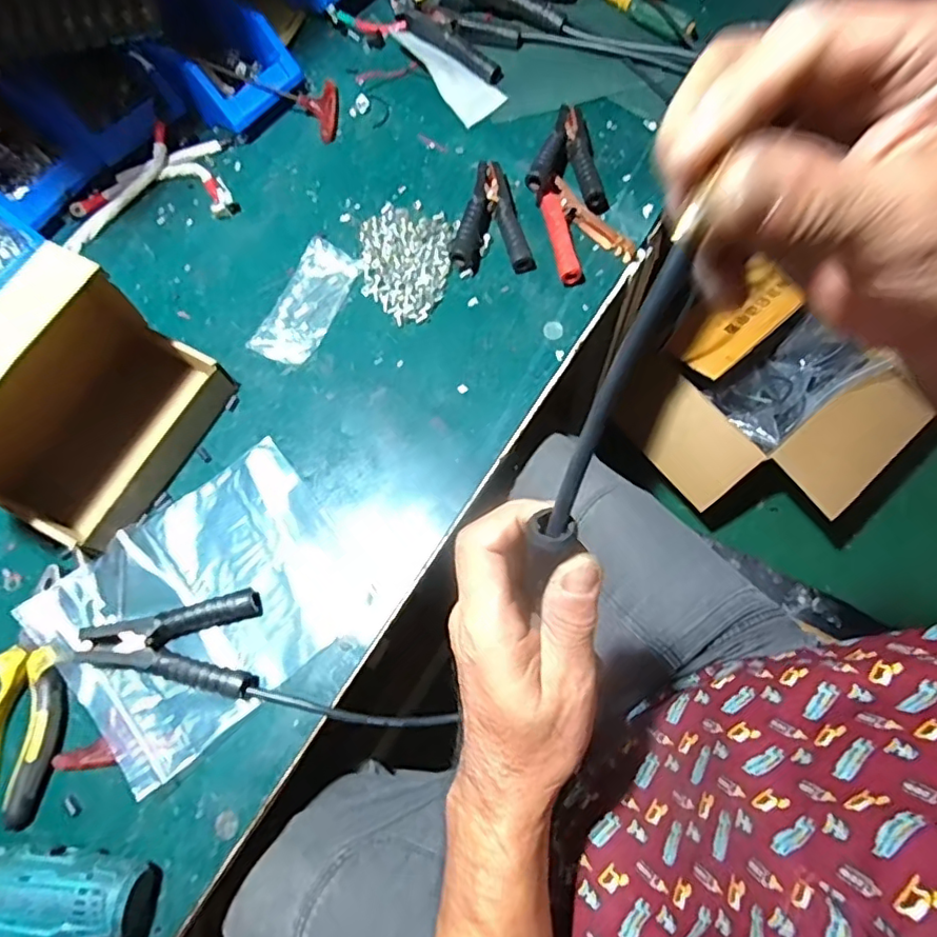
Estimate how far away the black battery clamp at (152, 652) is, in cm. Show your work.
Opposite edges: (79, 637), (256, 679)
Actual span ≈ 15.4 cm
Apparent span = √((256 − 79)² + (679 − 637)²) = 182 px
Focal length ≈ 590 px
Depth = focal length × actual span / apparent span = 590 × 15.4 / 182 = 49.9 cm
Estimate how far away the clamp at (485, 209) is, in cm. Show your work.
Opposite edges: (477, 166), (477, 272)
Actual span ≈ 11.6 cm
Apparent span = 272 − 166 = 106 px
Depth = focal length × actual span / apparent span = 590 × 11.6 / 106 = 64.6 cm
